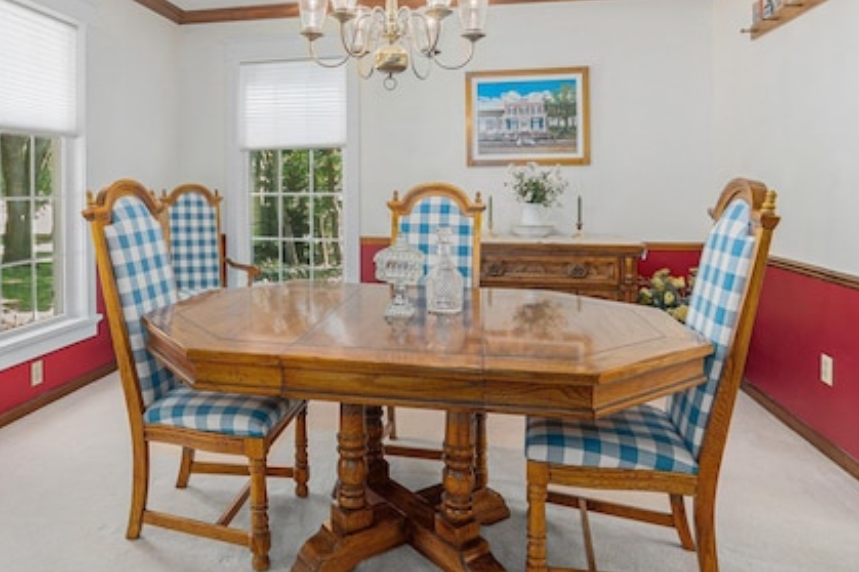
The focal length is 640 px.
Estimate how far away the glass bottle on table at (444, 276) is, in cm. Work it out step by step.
Endpoints: (445, 226), (444, 315)
Actual size ≈ 29.5 cm
Size in pixels = √((445 - 444)² + (315 - 226)²) = 89 px
Depth = focal length × actual size / size in pixels = 640 × 29.5 / 89 = 212.1 cm
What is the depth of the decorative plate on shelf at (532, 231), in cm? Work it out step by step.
Endpoints: (511, 230), (557, 231)
Actual size ≈ 29.7 cm
Size in pixels = √((557 - 511)² + (231 - 230)²) = 46 px
Depth = focal length × actual size / size in pixels = 640 × 29.7 / 46 = 413.2 cm
